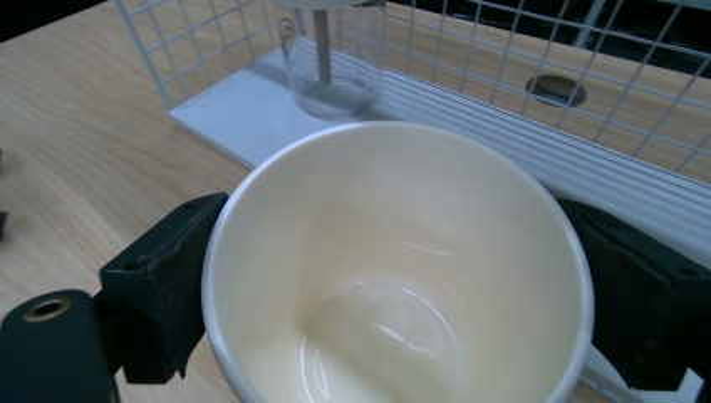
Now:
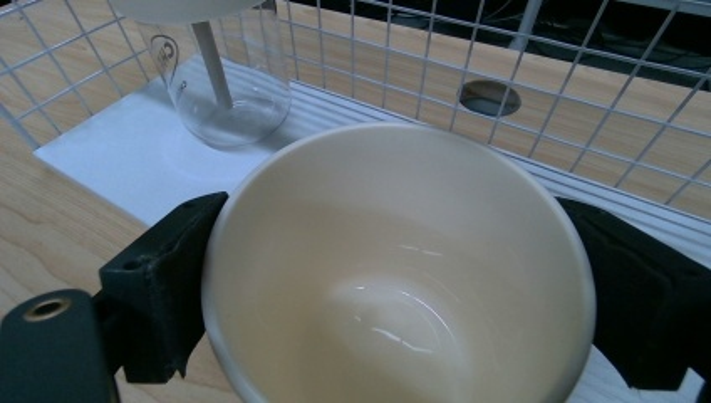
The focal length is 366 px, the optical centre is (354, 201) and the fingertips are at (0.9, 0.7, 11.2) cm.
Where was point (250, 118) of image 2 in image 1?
[345, 95]
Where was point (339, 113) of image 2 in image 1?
[422, 95]
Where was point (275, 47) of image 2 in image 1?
[373, 38]
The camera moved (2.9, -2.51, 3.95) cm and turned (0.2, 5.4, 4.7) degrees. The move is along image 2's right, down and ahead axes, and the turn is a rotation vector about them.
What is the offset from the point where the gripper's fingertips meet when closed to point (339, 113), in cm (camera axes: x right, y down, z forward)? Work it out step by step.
Match in image 1: (422, 95)
Lens distortion: small
Corrected for the turn = (422, 95) rotated by (-0.2, -5.4, -4.7) degrees = (378, 94)
Parallax in x = 378 - 339 = 39 px
Pixels from centre = 378 - 354 = 24 px
Depth = (focal length · move right - pixels from centre · move ahead) / parallax = (366 · 2.9 - 24 · 3.95) / 39 = (1061.4 - 94.8) / 39 = 966.6 / 39 = 24.8 cm
Right of the camera = (x - centre x) · depth / focal length = (339 - 354) · 24.8 / 366 = -1.0 cm
Down from the camera = (y - centre y) · depth / focal length = (113 - 201) · 24.8 / 366 = -6.0 cm
From the fingertips = (right, down, depth) - fingertips = (-1.0, -6.0, 24.8) - (0.9, 0.7, 11.2) = (-1.9, -6.7, 13.6) cm
If I closed now, would that point be between the fingertips? no
